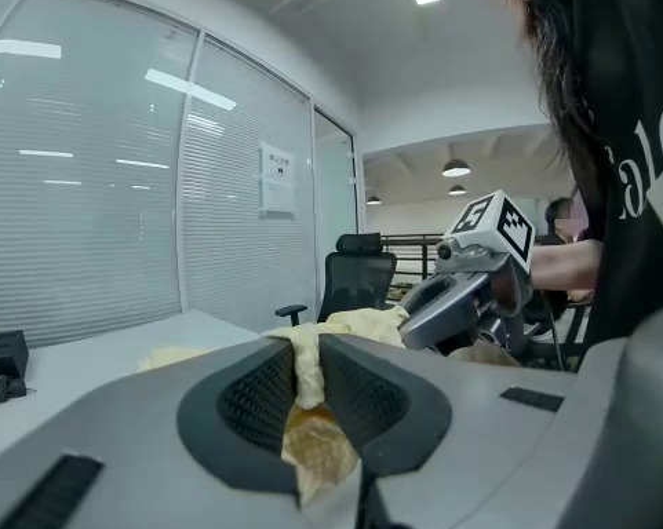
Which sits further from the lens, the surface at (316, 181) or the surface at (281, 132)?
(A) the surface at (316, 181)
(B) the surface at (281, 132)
(A)
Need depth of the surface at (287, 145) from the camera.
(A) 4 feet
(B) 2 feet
(A)
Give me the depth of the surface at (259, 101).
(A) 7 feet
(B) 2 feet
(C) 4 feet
(C)
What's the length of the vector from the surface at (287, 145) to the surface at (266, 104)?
1 foot
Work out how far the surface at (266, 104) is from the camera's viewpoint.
4 feet
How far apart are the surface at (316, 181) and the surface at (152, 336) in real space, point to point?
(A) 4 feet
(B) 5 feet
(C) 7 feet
(B)
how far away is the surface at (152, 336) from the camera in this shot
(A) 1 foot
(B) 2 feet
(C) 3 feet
(B)
